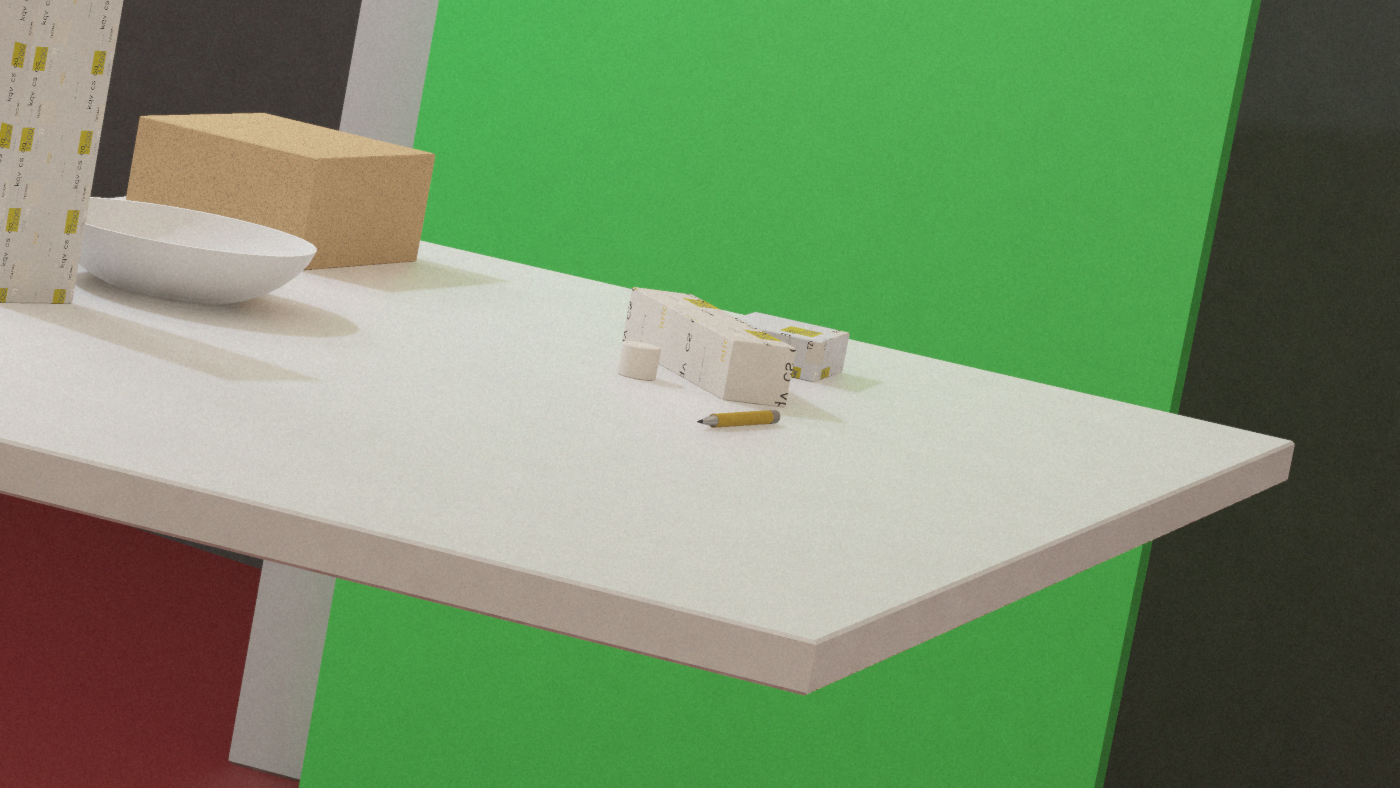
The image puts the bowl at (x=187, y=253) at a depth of 3.48 metres.
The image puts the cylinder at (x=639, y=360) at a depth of 3.57 metres.
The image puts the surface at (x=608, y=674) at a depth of 5.42 metres.
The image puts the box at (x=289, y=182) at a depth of 3.79 metres.
